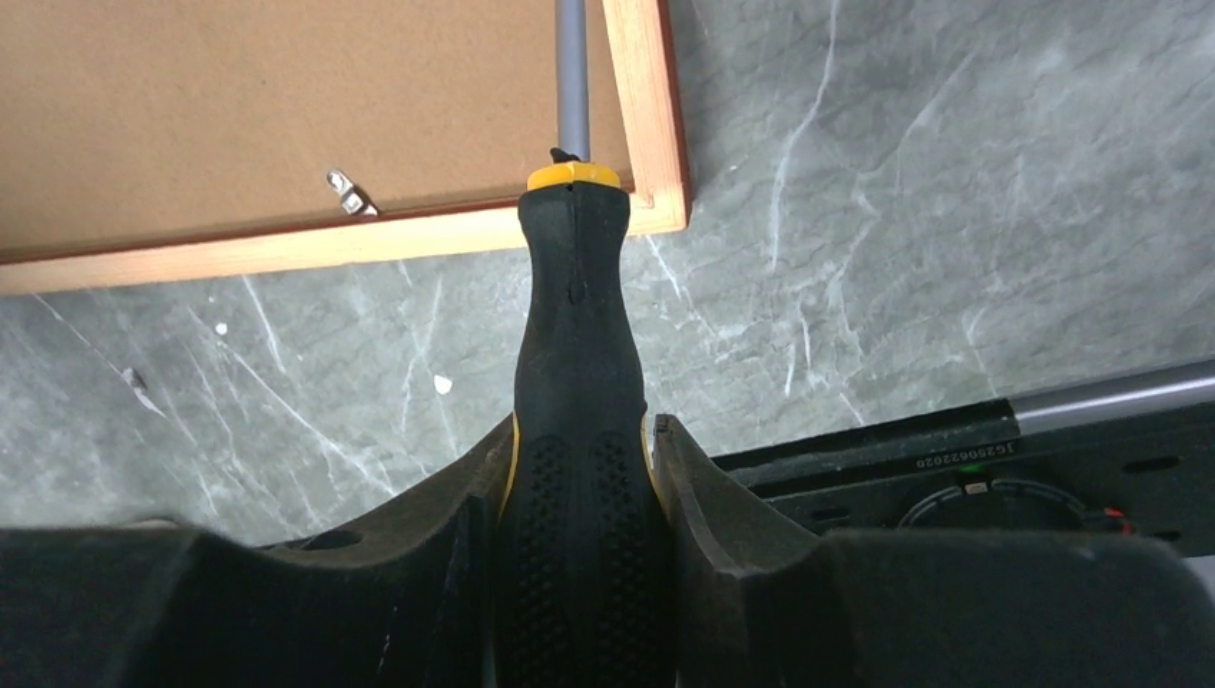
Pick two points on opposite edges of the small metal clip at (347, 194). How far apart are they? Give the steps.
True size ≈ 1.8 cm
Endpoints: (327, 174), (366, 214)
Apparent size = √((366 - 327)² + (214 - 174)²) = 56 px
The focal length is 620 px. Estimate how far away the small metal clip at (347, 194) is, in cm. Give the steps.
Depth = focal length × true size / apparent size = 620 × 1.8 / 56 = 19.9 cm
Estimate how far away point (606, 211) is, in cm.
10.4
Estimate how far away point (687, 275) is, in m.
0.220
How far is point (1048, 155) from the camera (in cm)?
17.6
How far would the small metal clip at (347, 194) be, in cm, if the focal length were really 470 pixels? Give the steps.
Depth = focal length × true size / apparent size = 470 × 1.8 / 56 = 15.1 cm
